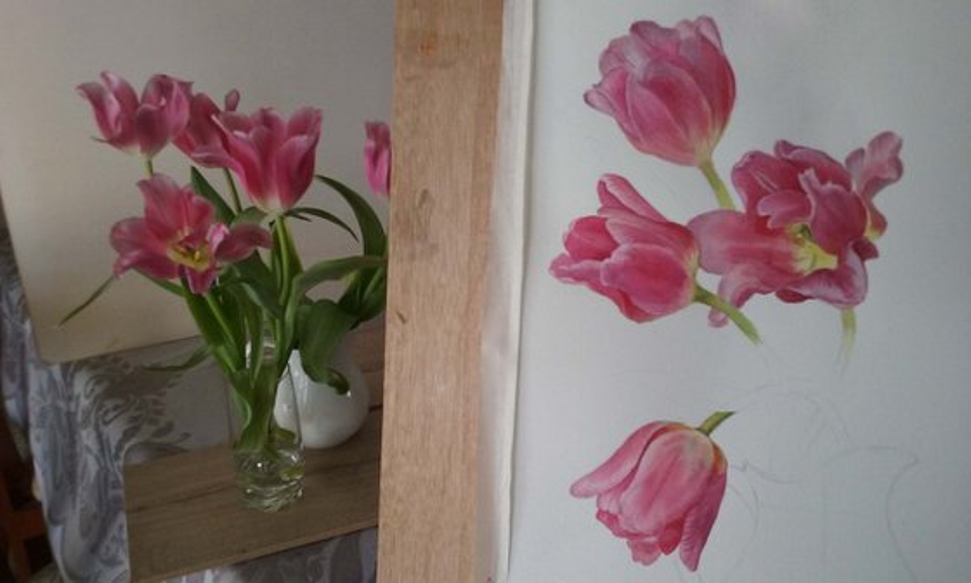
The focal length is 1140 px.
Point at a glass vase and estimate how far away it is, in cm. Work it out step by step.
Location: (266, 438)
Opposite edges: (267, 351), (273, 510)
Size in pixels = √((273 - 267)² + (510 - 351)²) = 159 px
True size ≈ 15.3 cm
Depth = focal length × true size / size in pixels = 1140 × 15.3 / 159 = 109.7 cm
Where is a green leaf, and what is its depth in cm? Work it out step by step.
Location: (314, 280)
Opposite edges: (283, 320), (366, 255)
Size in pixels = √((366 - 283)² + (320 - 255)²) = 105 px
True size ≈ 9.7 cm
Depth = focal length × true size / size in pixels = 1140 × 9.7 / 105 = 105.3 cm
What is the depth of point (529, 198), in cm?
72.2
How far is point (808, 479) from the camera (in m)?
0.83
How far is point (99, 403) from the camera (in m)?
1.39
